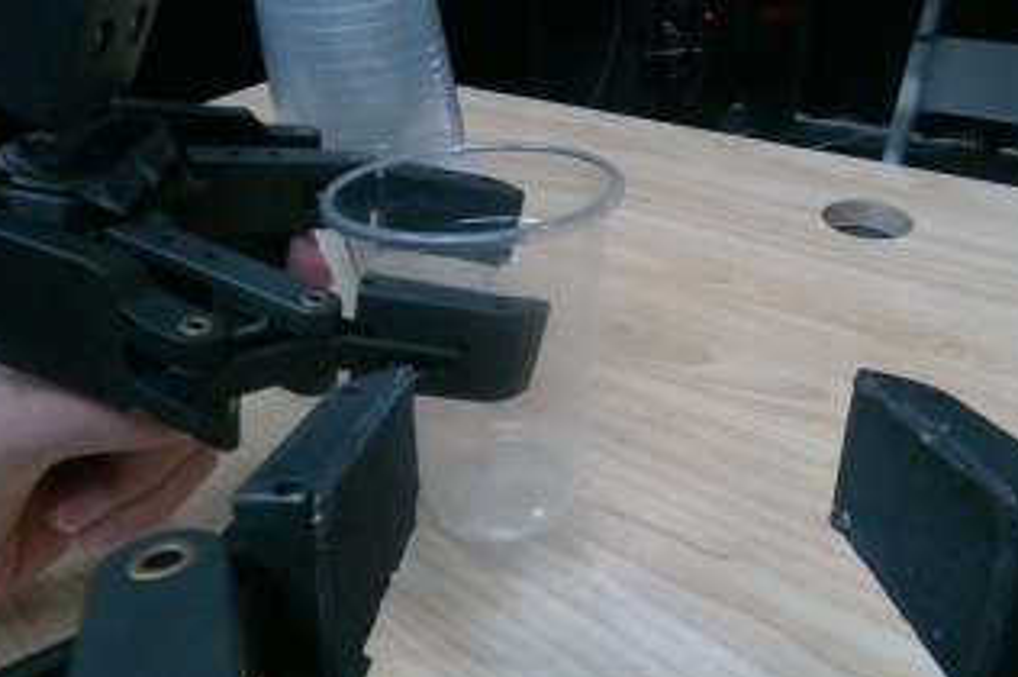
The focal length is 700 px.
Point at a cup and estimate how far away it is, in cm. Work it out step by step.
Position in the image: (352, 53)
Edge pixels: (268, 78), (452, 78)
Size in the image = 452 - 268 = 184 px
Real size ≈ 5.6 cm
Distance = focal length * real size / size in the image = 700 * 5.6 / 184 = 21.3 cm
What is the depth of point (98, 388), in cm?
13.1
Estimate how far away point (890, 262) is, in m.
0.363
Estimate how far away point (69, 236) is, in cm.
12.2
